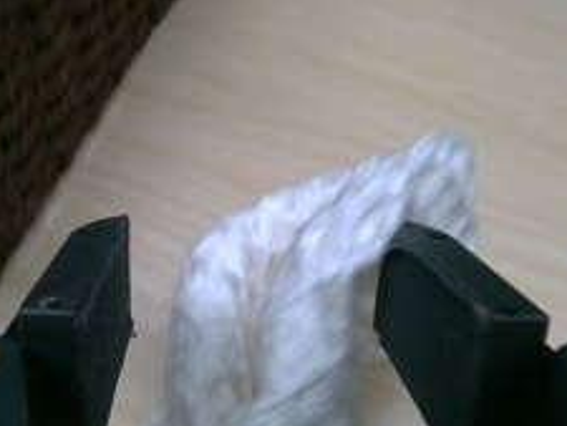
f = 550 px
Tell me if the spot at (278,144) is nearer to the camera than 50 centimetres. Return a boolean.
True
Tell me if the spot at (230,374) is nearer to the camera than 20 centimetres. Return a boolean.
True
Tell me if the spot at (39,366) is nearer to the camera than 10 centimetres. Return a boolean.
True
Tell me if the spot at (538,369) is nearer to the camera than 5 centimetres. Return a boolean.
False
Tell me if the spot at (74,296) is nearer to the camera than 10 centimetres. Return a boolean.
True
